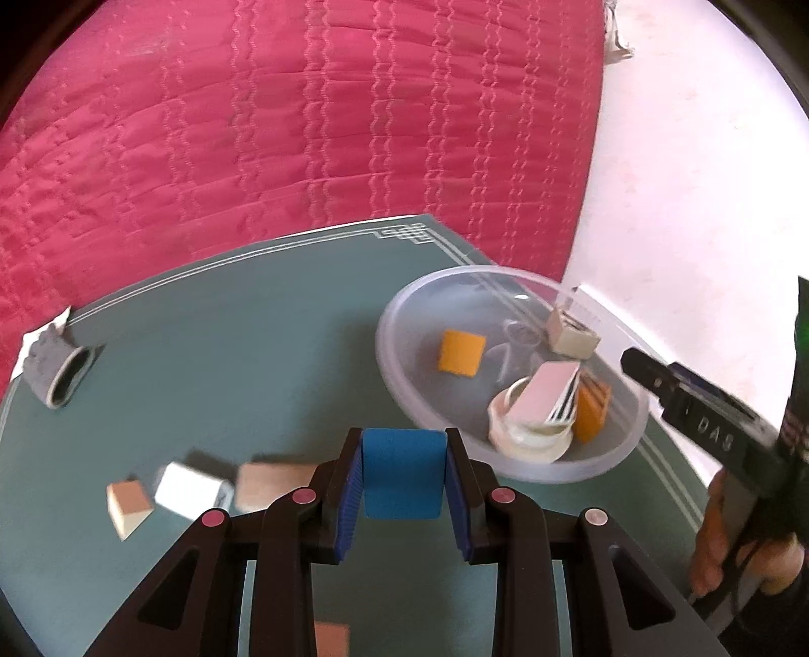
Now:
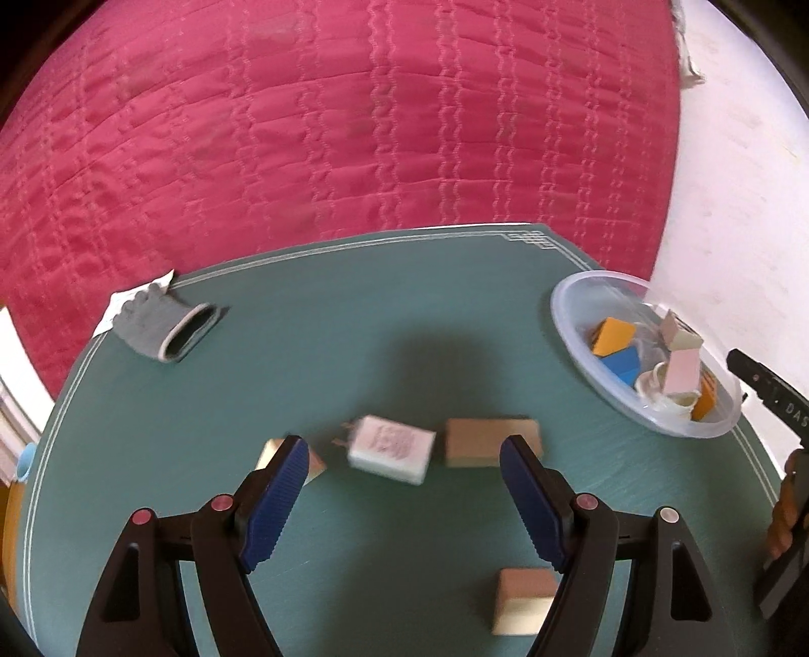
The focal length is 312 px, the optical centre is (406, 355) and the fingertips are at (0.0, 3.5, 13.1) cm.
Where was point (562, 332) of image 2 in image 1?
[385, 354]
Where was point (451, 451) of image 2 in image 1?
[242, 499]
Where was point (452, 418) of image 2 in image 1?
[247, 464]
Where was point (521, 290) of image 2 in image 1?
[383, 295]
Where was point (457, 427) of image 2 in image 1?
[248, 475]
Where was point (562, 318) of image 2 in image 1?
[389, 335]
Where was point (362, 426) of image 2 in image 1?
[165, 474]
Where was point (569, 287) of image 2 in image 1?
[413, 293]
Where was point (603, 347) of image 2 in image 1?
[450, 362]
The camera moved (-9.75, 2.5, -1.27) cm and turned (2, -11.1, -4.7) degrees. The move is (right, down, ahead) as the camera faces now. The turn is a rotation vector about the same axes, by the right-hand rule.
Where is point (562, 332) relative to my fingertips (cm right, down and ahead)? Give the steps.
Same point in image 1: (385, 354)
Lens distortion: too large to triangulate
Estimated depth ≈ 22.2 cm
Right of the camera ≈ 12.2 cm
Down from the camera ≈ -1.8 cm
From the fingertips = (right, down, depth) − fingertips = (12.2, -1.8, 22.2) − (0.0, 3.5, 13.1) = (12.2, -5.3, 9.1) cm
Between the fingers? no
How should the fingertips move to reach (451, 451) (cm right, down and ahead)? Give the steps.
Same point in image 1: (242, 499)
Lens distortion: too large to triangulate
Estimated depth ≈ 17.4 cm
Right of the camera ≈ 2.6 cm
Down from the camera ≈ 5.5 cm
From the fingertips = (right, down, depth) − fingertips = (2.6, 5.5, 17.4) − (0.0, 3.5, 13.1) = (2.6, 2.0, 4.3) cm
Between the fingers? no
